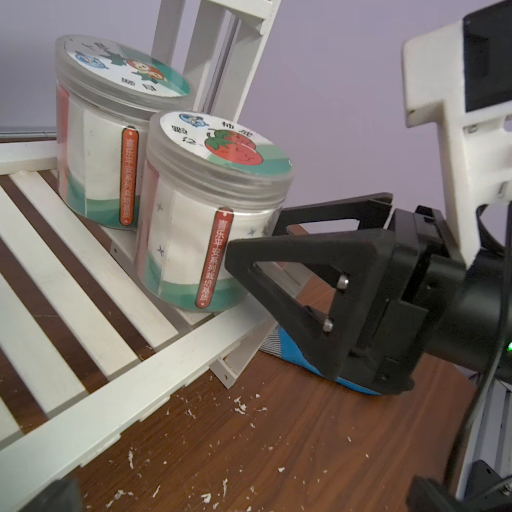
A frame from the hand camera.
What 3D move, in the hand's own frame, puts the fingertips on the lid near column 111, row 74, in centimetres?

6.8 centimetres to the left, then 10.7 centimetres up, then 15.6 centimetres forward

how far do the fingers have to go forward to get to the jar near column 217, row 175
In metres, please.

0.106 metres

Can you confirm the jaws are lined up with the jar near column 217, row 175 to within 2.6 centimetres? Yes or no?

no

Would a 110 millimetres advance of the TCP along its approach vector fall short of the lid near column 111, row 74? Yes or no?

yes

